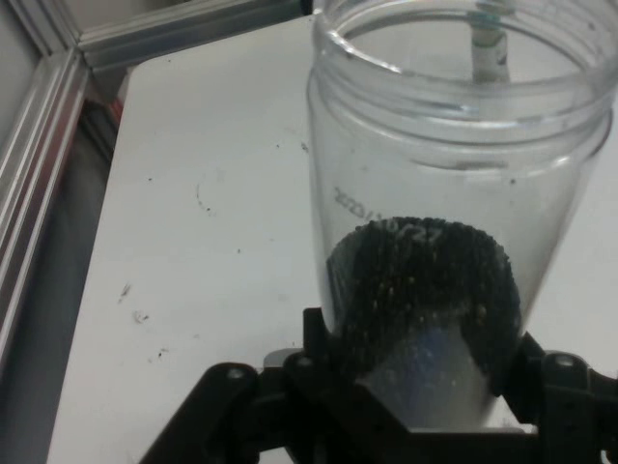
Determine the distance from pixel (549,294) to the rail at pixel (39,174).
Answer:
roughly 64.8 centimeters
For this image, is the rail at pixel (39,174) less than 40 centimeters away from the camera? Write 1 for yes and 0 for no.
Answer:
0
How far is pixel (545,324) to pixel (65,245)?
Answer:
roughly 74.9 centimeters
